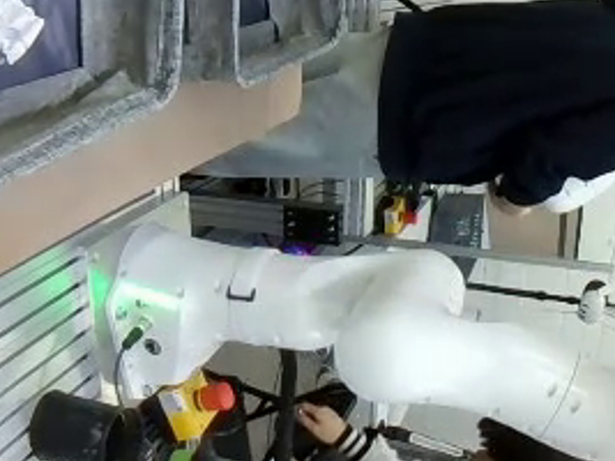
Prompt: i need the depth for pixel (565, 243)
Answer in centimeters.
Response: Estimated at 274.4 cm.

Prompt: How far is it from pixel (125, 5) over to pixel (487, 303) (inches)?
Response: It's about 125.1 in.

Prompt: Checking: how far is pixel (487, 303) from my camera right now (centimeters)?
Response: Pixel (487, 303) sits about 362.6 cm away.

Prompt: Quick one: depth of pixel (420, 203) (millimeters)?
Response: Somewhere near 2294 mm.

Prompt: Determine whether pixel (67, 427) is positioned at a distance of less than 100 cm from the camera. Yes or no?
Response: Yes.

